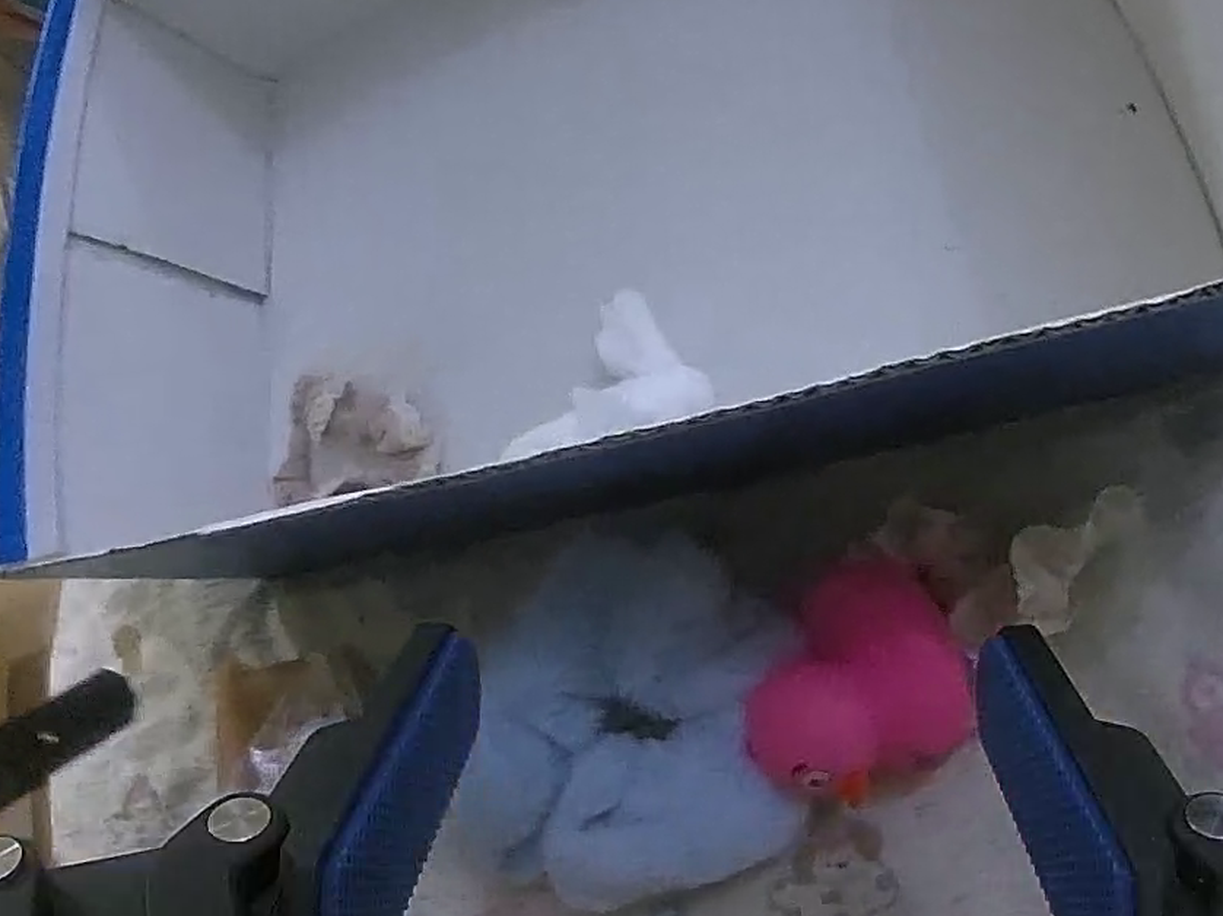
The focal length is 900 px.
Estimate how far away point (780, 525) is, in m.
0.222
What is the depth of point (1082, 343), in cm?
11.3
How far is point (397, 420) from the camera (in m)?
0.267
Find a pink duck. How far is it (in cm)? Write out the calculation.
Location: (873, 693)
Edge pixels: (745, 737), (949, 631)
Span in pixels = sqrt((949 - 745)**2 + (737 - 631)**2) = 230 px
True span ~ 4.5 cm
Distance from the camera = focal length * true span / span in pixels = 900 * 4.5 / 230 = 17.6 cm
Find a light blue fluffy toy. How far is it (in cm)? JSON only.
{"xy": [613, 786], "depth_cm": 17.8}
